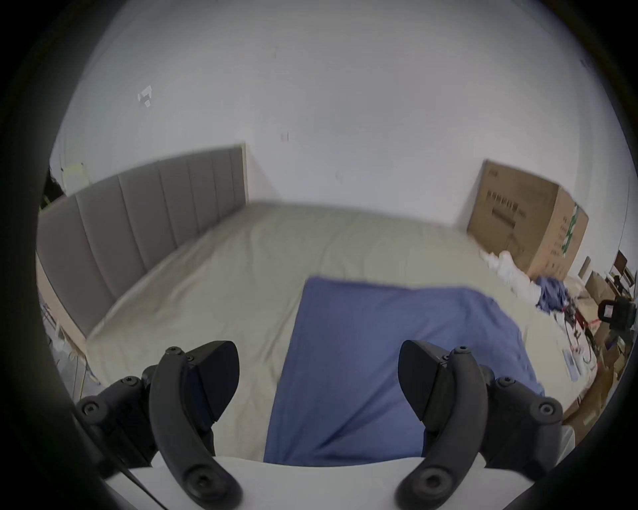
The spot at pixel (472, 280) is how far from the camera, in cm? -> Approx. 55.2 centimetres
The spot at pixel (362, 274) is how far from the camera, in cm? -> Approx. 55.6 centimetres
The spot at pixel (372, 387) is how far from the camera, in cm? -> Approx. 27.0 centimetres
The spot at pixel (430, 338) is how far from the camera, in cm? -> Approx. 35.2 centimetres
The spot at pixel (412, 232) is how far from the camera, in cm? -> Approx. 86.9 centimetres
The spot at pixel (288, 161) is how far from the camera, in cm? -> Approx. 101.6 centimetres
The spot at pixel (320, 212) is how far from the camera, in cm? -> Approx. 101.0 centimetres
